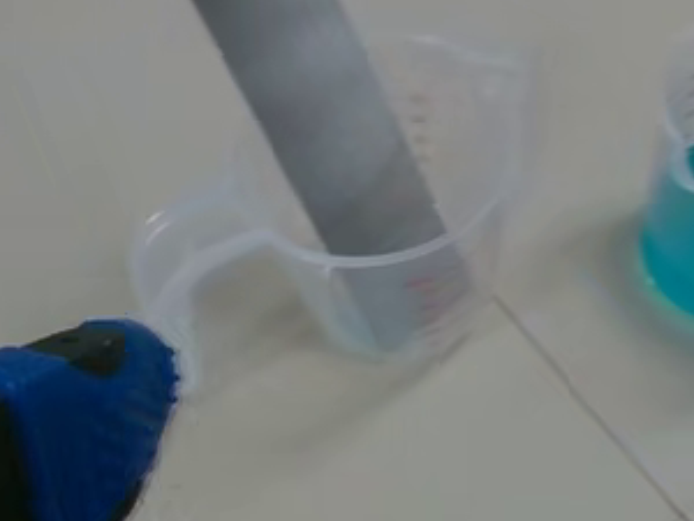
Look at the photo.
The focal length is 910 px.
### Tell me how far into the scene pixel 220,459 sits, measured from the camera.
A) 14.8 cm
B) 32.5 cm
B)

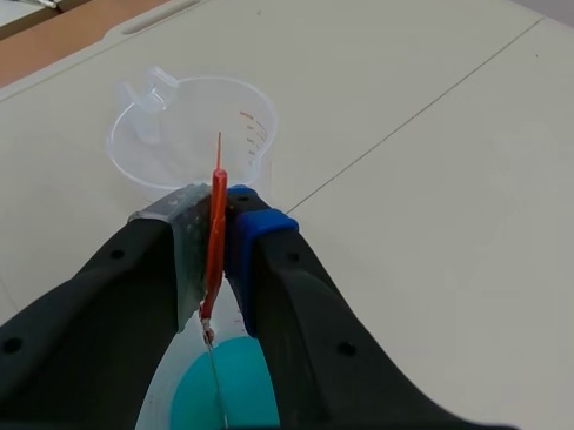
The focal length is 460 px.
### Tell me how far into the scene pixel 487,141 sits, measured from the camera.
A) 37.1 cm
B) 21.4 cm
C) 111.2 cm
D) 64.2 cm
A)

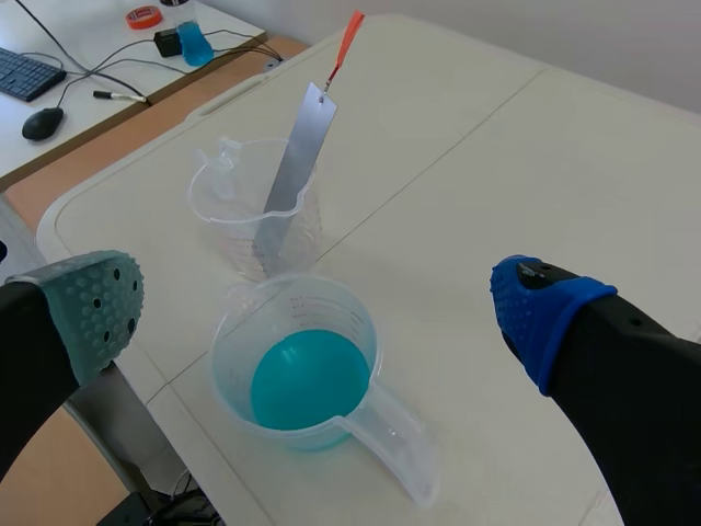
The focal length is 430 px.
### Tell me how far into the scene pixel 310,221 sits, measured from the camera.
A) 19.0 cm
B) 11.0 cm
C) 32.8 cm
C)

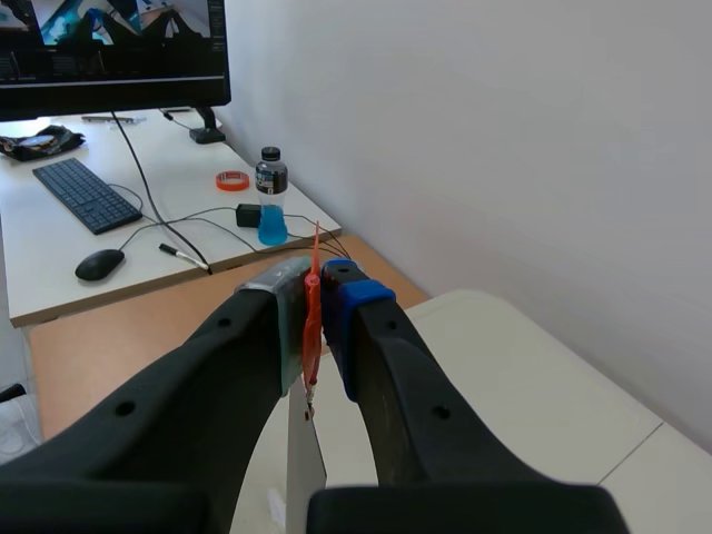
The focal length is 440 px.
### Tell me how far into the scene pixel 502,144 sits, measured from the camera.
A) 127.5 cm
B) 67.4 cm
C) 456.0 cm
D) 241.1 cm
B)

